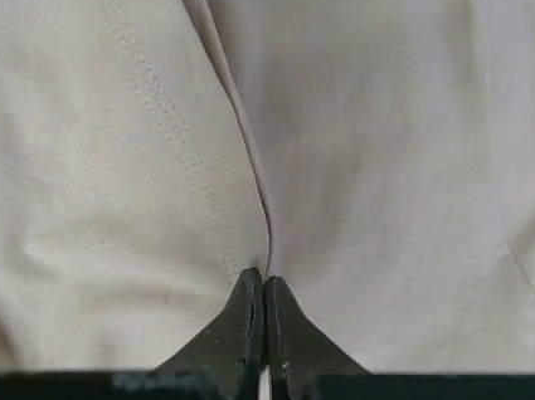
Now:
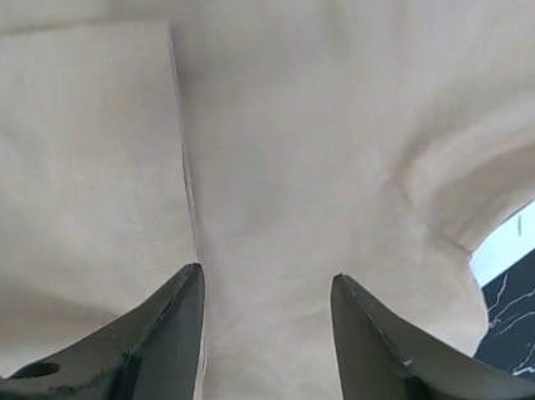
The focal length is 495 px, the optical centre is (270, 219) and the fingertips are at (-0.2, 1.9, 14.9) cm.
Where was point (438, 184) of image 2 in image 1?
out of view
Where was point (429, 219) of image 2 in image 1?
out of view
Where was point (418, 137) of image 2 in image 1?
out of view
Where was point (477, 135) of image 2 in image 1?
out of view
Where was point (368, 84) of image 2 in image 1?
[498, 154]
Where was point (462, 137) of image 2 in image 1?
out of view
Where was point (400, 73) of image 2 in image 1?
out of view
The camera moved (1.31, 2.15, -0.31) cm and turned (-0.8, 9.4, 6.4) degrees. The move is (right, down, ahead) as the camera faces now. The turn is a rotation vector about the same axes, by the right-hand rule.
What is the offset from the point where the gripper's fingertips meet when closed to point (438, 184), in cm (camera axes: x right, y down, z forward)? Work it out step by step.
Match in image 1: out of view, so can't triangulate
Depth: about 24.4 cm
Right of the camera = (x - centre x) * depth / focal length = (438 - 270) * 24.4 / 495 = 8.3 cm
Down from the camera = (y - centre y) * depth / focal length = (184 - 219) * 24.4 / 495 = -1.7 cm
Offset = (right, down, depth) - fingertips = (8.3, -1.7, 24.4) - (-0.2, 1.9, 14.9) = (8.5, -3.6, 9.5) cm
If I closed now, would that point be between the fingertips? no
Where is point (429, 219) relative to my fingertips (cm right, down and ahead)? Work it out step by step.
Match in image 1: out of view, so can't triangulate
Depth: about 24.1 cm
Right of the camera = (x - centre x) * depth / focal length = (429 - 270) * 24.1 / 495 = 7.7 cm
Down from the camera = (y - centre y) * depth / focal length = (219 - 219) * 24.1 / 495 = 0.0 cm
Offset = (right, down, depth) - fingertips = (7.7, 0.0, 24.1) - (-0.2, 1.9, 14.9) = (7.9, -1.9, 9.2) cm
If I closed now, would that point be between the fingertips? no
